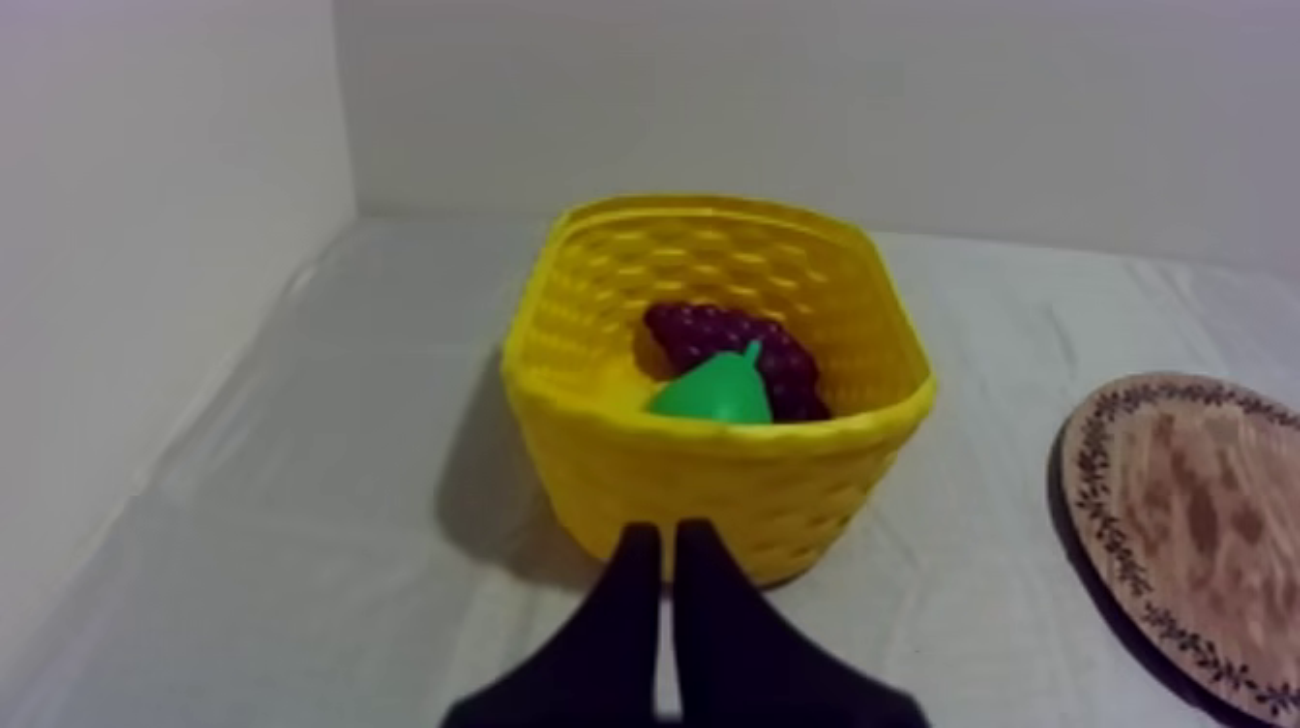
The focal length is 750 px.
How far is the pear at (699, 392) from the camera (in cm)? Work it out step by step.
True size ≈ 5.9 cm
Edge pixels: (651, 401), (764, 381)
Size in pixels = √((764 − 651)² + (401 − 381)²) = 115 px
Depth = focal length × true size ÷ size in pixels = 750 × 5.9 ÷ 115 = 38.5 cm
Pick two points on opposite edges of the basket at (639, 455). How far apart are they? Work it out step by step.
True size ≈ 17.4 cm
Edge pixels: (504, 351), (922, 420)
Size in pixels = √((922 − 504)² + (420 − 351)²) = 424 px
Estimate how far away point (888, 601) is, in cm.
33.3
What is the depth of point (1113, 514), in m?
0.354
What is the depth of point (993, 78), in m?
0.594
